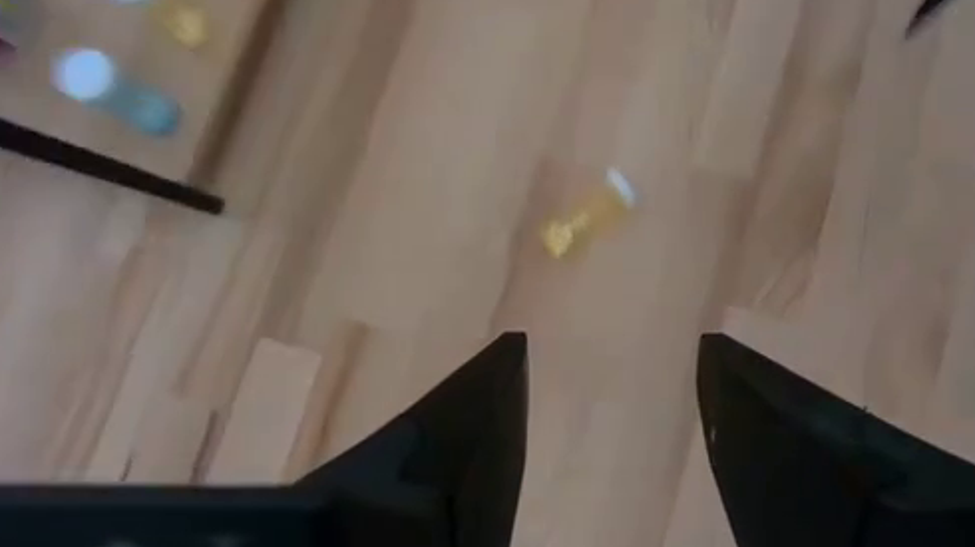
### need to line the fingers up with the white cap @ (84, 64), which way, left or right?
left

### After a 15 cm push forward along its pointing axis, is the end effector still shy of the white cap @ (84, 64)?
yes

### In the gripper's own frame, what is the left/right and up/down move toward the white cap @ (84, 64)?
left 24.2 cm, then up 3.8 cm

